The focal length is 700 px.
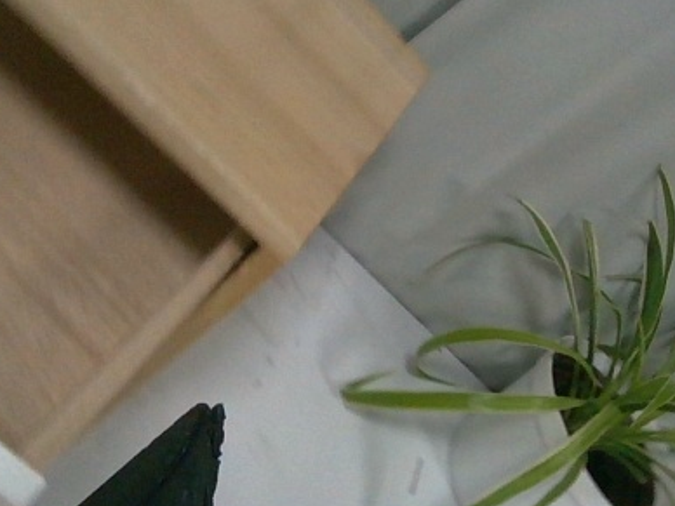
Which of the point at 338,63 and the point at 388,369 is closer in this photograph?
the point at 338,63

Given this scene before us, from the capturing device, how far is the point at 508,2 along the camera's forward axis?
0.48 metres

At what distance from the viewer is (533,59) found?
502 millimetres

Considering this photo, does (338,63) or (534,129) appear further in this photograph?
(534,129)

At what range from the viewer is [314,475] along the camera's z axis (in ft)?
1.61

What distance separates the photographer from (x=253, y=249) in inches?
11.28

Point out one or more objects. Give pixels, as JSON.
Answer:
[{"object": "potted plant", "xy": [609, 439]}]

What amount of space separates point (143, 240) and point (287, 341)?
23.8 cm

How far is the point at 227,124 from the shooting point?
0.923 ft

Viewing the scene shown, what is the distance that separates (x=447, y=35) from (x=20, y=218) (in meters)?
0.33

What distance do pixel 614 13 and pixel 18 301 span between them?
41.0 centimetres

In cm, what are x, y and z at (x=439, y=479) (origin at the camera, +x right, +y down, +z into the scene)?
(8.5, 18.8, 57.0)

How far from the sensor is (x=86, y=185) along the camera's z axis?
0.33 metres

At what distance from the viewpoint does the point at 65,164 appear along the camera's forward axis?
325 millimetres

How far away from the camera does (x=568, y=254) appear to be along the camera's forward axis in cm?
56.8

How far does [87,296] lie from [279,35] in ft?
0.52

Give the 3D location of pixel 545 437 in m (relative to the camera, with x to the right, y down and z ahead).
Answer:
(0.154, 0.137, 0.499)

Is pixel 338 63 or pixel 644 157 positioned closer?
pixel 338 63
